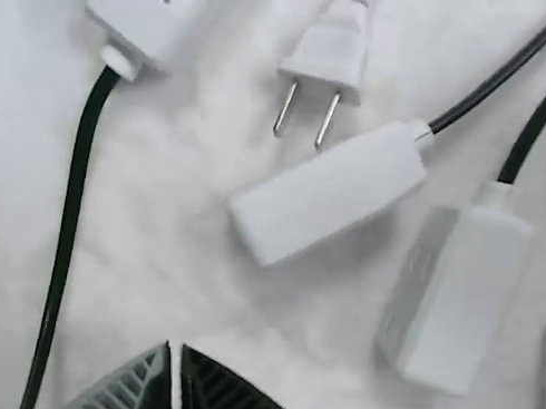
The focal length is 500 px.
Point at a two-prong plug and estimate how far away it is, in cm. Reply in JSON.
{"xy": [325, 66], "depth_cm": 13.4}
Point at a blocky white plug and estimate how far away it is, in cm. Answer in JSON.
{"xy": [459, 279], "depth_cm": 12.6}
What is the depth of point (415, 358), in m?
0.132
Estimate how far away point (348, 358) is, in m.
0.165
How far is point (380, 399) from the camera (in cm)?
16.6
